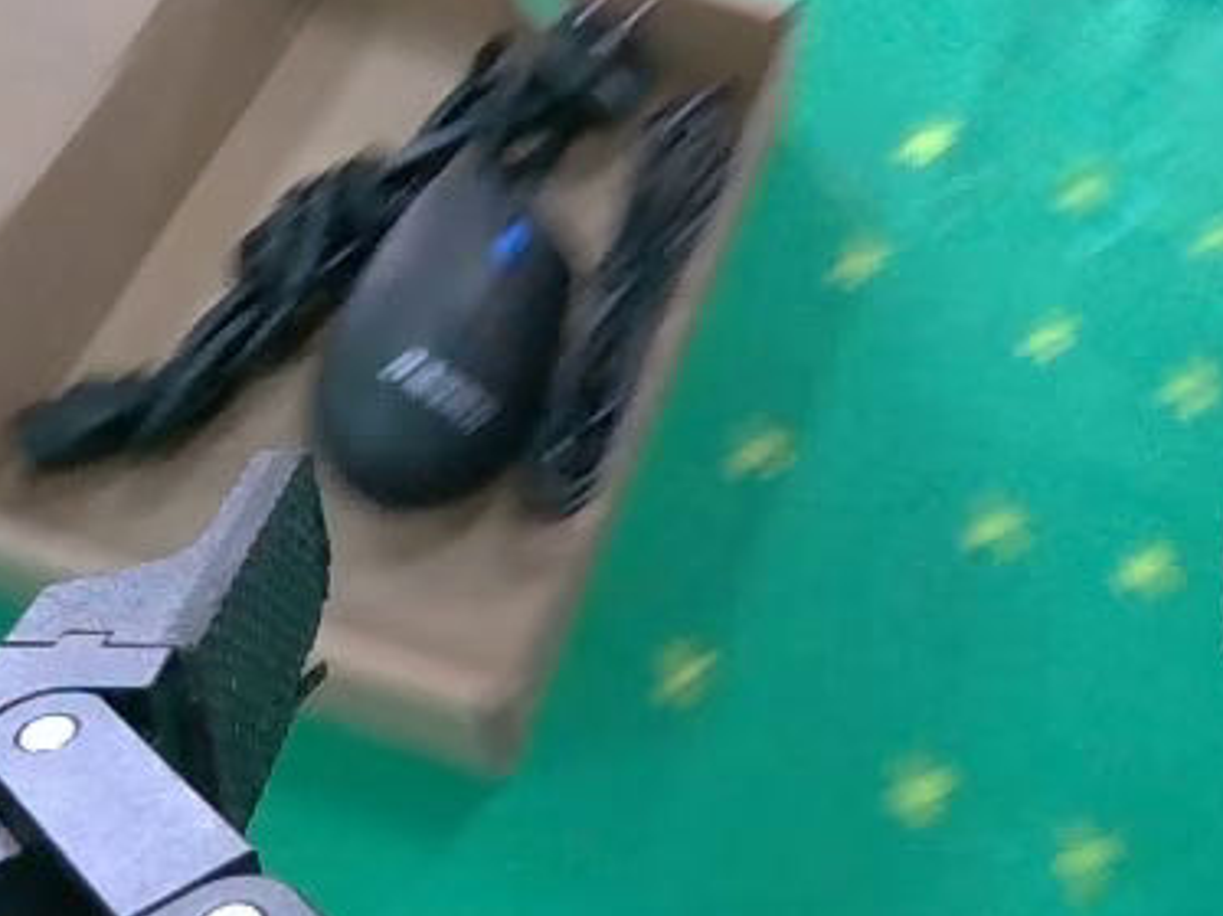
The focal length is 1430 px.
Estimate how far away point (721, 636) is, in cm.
39.0
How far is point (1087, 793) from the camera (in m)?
0.36
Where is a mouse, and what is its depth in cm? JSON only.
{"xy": [443, 335], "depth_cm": 37.5}
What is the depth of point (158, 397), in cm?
39.6
